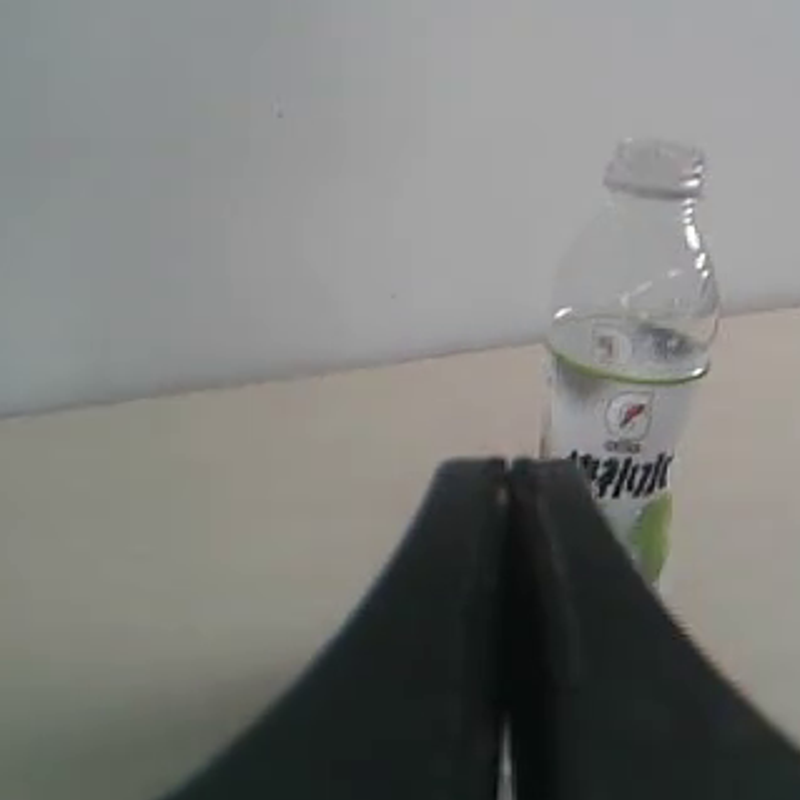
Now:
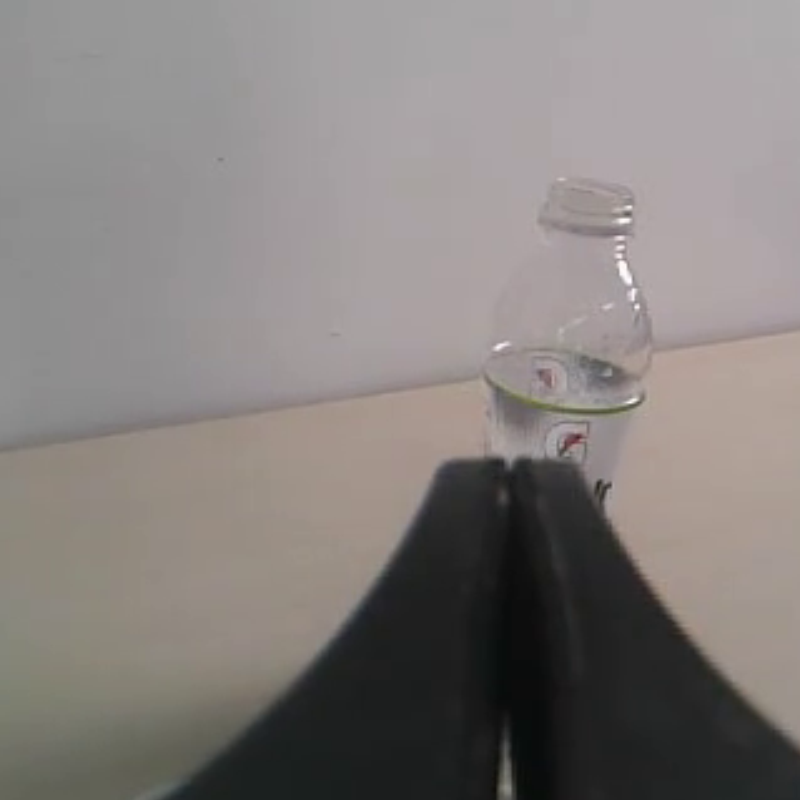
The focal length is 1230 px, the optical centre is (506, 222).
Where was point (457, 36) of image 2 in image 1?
out of view
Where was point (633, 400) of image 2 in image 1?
[698, 370]
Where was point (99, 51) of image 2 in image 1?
[160, 9]
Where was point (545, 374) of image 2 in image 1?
[607, 343]
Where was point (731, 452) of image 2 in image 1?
[794, 421]
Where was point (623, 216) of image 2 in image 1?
[692, 179]
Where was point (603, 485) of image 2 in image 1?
[665, 458]
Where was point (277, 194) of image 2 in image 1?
[336, 154]
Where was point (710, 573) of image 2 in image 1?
[774, 543]
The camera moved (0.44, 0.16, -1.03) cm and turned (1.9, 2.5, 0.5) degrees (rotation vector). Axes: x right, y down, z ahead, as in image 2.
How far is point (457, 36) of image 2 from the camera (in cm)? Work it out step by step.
Match in image 1: out of view, so can't triangulate
Depth: about 76.7 cm
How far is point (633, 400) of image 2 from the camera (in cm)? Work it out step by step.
Match in image 1: (698, 370)
Lens distortion: small
With the camera's turn undone = (698, 370) rotated by (-1.9, -2.5, -0.5) degrees = (646, 409)
Parallax in x = 646 - 633 = 13 px
Pixels from centre = 646 - 506 = 140 px
Depth = (focal length * move right - pixels from centre * move ahead) / parallax = (1230 * 0.44 - 140 * (-1.03)) / 13 = (541.2 - (-144.2)) / 13 = 685.4 / 13 = 52.7 cm
